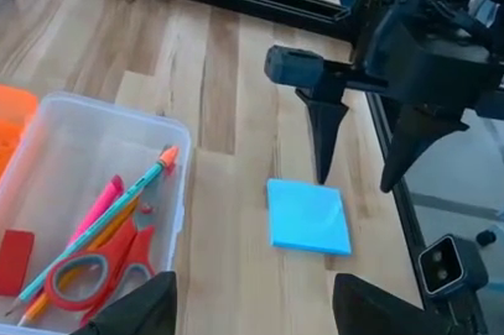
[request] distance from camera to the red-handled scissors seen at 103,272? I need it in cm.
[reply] About 28.4cm from the camera.
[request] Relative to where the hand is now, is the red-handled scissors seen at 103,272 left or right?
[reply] For the red-handled scissors seen at 103,272, it's left.
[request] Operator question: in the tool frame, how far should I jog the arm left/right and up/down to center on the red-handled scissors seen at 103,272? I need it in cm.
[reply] Go 9.8cm to the left and 7.4cm down.
